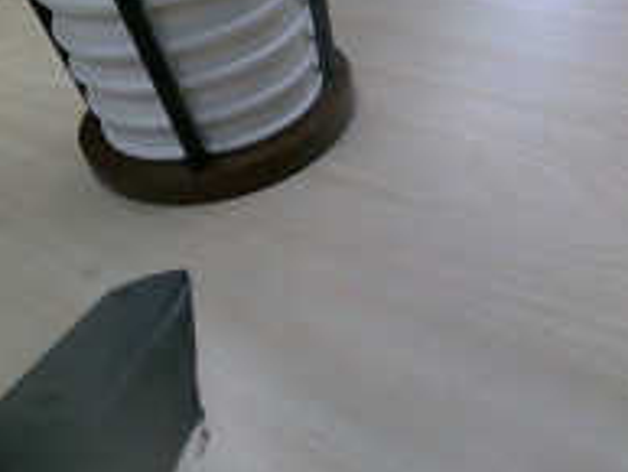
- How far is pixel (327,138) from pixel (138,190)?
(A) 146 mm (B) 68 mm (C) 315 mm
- (B) 68 mm
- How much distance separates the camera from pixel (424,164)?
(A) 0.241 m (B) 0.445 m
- (A) 0.241 m
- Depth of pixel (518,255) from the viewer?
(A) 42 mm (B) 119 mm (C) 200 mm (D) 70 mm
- (C) 200 mm
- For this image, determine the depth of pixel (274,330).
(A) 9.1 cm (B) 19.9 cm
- (B) 19.9 cm
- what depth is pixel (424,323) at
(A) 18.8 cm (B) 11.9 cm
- (A) 18.8 cm
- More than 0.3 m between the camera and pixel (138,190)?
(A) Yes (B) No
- (B) No
